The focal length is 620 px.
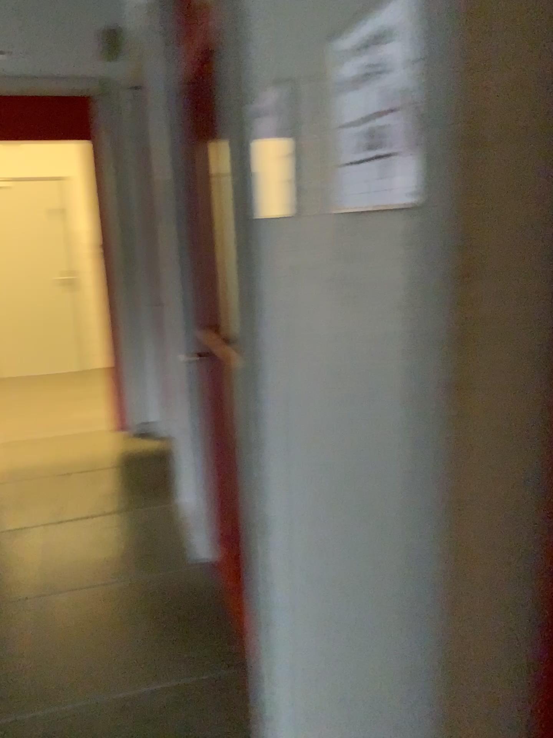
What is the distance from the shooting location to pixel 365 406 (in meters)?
0.75

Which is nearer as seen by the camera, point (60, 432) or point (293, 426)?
point (293, 426)

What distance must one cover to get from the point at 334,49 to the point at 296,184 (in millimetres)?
192

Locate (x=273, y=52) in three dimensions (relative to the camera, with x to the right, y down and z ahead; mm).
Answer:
(-2, -447, 892)

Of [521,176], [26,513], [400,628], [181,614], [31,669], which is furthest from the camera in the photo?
[26,513]

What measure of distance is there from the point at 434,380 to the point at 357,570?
0.28 metres

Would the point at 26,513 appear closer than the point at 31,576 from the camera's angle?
No

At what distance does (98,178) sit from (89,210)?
230 millimetres

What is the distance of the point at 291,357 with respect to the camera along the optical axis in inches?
38.0

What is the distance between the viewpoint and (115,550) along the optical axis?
290 cm

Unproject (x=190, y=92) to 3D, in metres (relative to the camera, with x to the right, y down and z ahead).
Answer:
(-0.20, -0.64, 1.47)

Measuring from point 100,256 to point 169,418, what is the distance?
6.72ft

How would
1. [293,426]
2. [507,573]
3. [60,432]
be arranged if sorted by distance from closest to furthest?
[507,573]
[293,426]
[60,432]

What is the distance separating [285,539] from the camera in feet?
3.55

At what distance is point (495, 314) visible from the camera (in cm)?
60

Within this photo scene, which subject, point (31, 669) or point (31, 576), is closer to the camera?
point (31, 669)

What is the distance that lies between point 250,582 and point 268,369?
549 millimetres

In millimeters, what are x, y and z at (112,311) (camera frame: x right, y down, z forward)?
(-1157, -351, 4371)

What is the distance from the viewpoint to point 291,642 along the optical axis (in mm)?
1112

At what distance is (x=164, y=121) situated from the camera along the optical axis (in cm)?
219

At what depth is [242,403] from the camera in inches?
49.4

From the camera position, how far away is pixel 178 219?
2.00 metres

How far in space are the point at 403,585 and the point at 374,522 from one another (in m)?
0.09
